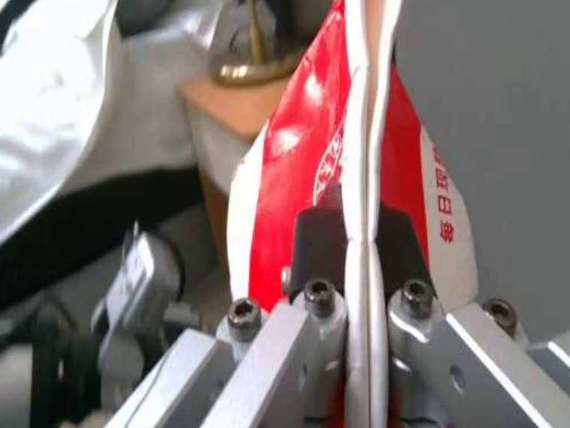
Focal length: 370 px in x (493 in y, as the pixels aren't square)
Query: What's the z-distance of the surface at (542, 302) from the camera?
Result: approximately 58.8 cm
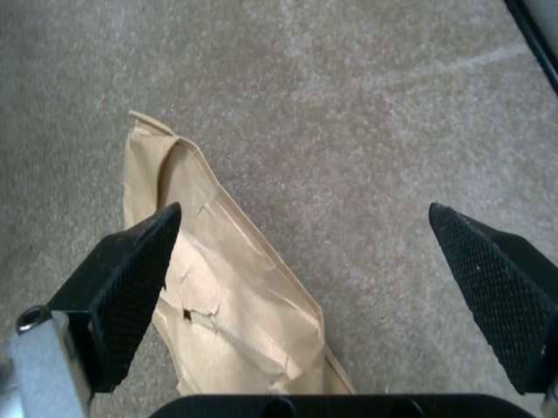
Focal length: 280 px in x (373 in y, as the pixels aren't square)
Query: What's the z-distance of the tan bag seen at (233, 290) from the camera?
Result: approximately 17.5 cm
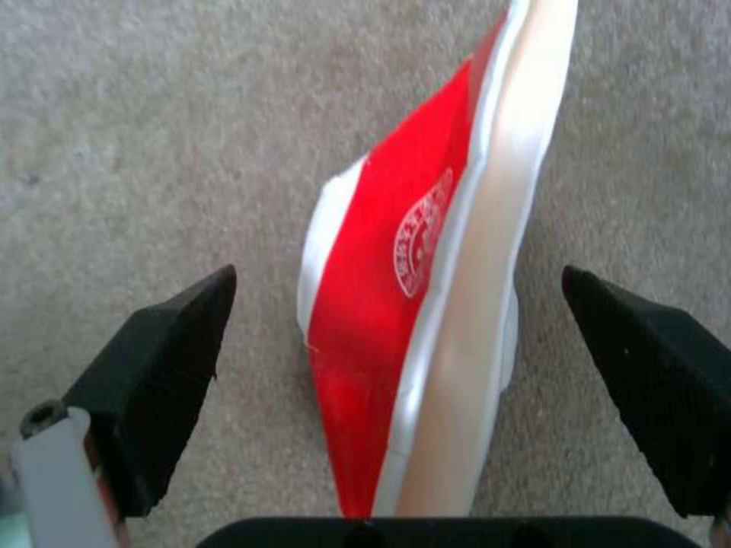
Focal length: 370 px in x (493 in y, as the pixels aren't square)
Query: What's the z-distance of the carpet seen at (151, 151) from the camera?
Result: approximately 18.7 cm
